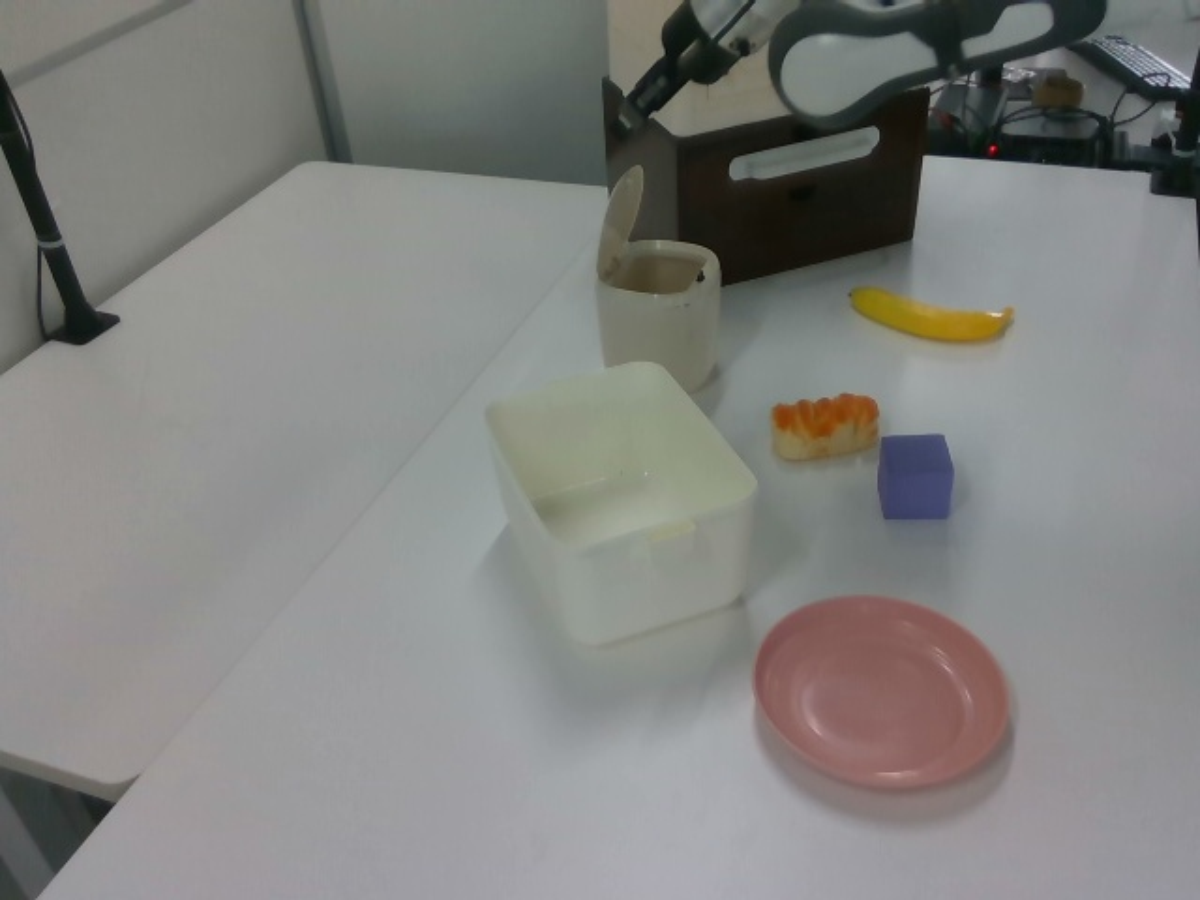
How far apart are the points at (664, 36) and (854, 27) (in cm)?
23.7
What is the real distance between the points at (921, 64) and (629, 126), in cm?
36.6
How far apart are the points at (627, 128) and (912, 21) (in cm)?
37.4
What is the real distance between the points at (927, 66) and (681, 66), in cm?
26.4
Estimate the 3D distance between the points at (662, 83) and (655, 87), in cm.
0.8
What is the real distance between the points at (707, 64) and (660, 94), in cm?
5.8
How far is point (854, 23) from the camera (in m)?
0.897
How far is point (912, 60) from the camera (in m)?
0.893
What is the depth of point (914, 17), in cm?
87.6
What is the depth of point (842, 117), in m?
0.945
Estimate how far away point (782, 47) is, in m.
0.931
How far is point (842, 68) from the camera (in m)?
0.908
